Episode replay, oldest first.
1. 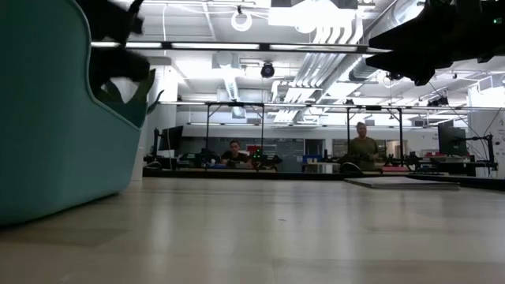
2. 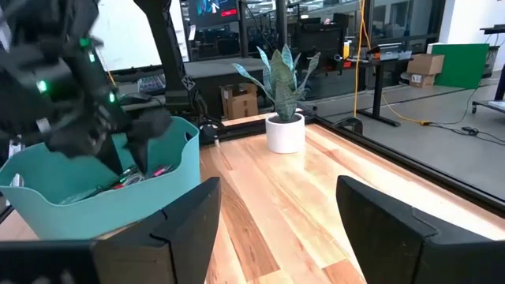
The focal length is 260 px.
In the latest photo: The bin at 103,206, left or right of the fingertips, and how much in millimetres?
234mm left
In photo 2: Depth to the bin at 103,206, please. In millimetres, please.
367mm
